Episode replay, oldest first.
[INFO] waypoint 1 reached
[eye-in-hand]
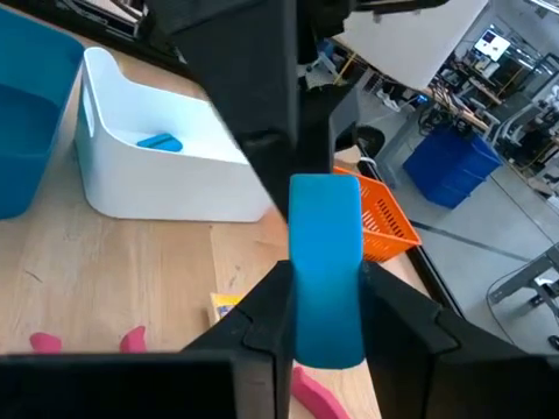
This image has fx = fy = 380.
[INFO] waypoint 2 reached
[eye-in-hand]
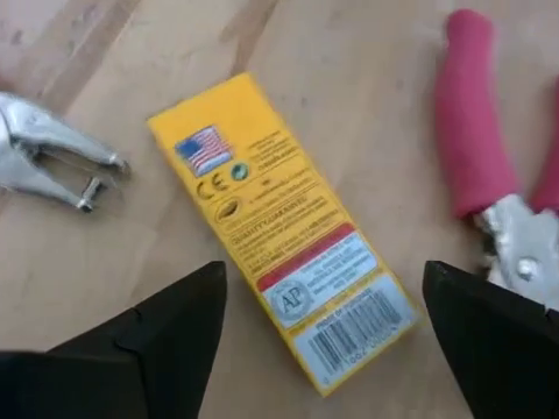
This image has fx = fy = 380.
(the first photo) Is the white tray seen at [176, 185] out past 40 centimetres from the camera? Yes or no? No.
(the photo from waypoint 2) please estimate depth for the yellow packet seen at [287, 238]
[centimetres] 11.0
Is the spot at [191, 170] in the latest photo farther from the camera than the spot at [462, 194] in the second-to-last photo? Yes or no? No.
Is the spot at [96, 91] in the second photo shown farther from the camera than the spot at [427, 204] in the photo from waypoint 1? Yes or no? No.
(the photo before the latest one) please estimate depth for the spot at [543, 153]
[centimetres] 467.7
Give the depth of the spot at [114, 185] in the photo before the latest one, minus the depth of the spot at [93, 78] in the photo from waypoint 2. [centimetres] 15.6
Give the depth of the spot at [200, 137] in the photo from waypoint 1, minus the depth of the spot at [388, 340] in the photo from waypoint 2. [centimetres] 33.1
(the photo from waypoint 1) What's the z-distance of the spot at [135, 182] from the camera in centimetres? 28.9
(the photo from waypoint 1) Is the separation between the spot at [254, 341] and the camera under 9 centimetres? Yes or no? Yes.
